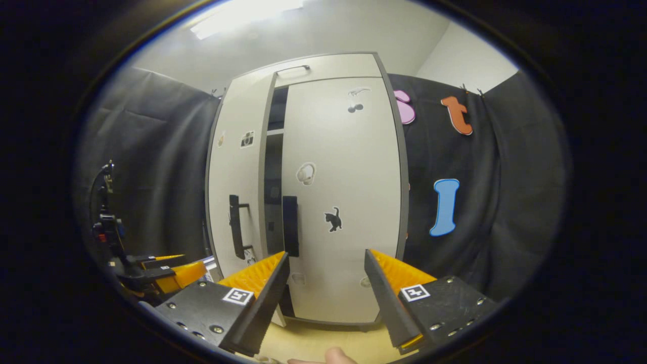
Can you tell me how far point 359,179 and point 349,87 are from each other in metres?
0.265

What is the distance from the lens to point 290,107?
1.190 feet

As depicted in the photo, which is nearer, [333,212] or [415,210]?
[333,212]

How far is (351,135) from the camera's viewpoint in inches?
13.22

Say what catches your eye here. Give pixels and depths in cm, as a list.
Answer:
- pale cabinet [324,70]: 35.1 cm

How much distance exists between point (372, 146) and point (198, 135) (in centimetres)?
84.0

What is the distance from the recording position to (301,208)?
0.356 meters

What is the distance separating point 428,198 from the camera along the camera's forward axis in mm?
630

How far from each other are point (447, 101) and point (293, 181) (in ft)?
3.008

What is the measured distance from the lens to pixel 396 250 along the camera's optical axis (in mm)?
316

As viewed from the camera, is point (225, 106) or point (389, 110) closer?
point (389, 110)

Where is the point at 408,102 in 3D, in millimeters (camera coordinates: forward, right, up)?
(623, 411, 465)

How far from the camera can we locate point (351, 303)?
0.335m

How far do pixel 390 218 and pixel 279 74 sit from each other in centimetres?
54.5

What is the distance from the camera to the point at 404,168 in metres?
0.314

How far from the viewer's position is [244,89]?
390mm

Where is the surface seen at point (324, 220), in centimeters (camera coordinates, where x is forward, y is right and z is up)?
(34.6, -0.1, -8.7)

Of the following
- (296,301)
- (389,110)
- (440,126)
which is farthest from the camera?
(440,126)
